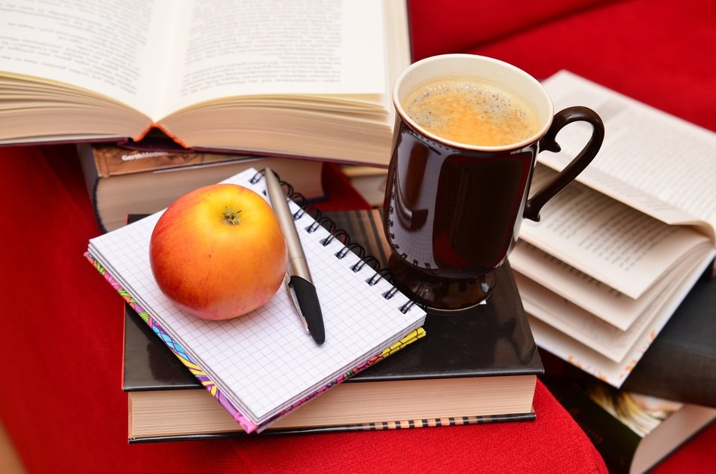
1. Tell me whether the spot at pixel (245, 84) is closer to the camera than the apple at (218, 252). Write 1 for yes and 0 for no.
0
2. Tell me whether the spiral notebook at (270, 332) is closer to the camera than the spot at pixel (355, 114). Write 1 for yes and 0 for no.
1
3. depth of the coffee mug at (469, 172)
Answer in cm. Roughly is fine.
53 centimetres
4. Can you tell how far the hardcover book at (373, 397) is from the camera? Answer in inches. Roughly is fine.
22 inches
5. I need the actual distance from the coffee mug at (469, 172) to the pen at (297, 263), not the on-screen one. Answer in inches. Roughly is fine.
4 inches
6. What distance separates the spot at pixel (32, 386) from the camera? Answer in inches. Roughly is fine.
27 inches
